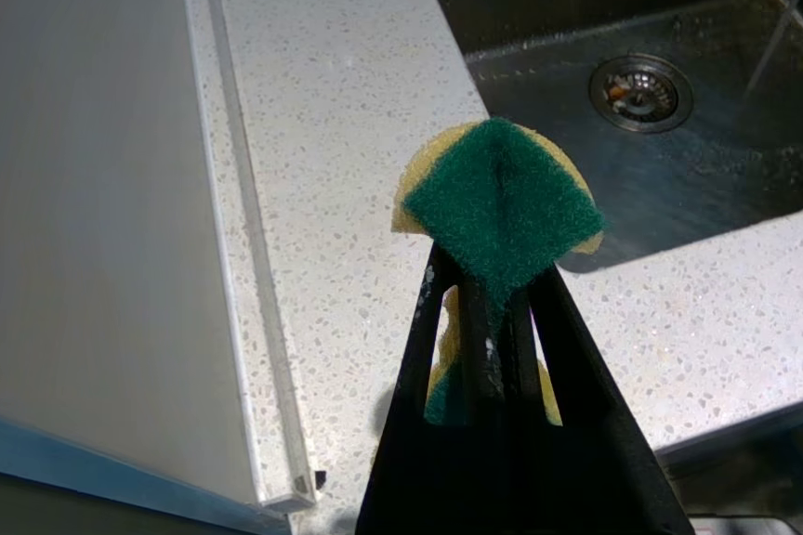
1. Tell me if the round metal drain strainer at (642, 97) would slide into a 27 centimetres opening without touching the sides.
yes
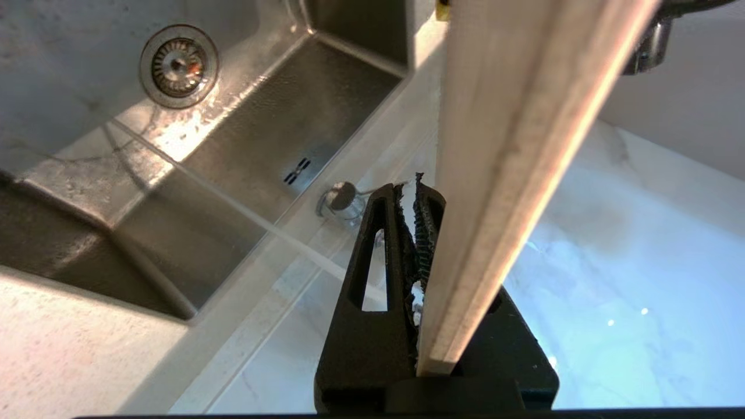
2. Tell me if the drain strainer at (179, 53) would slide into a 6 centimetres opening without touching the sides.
no
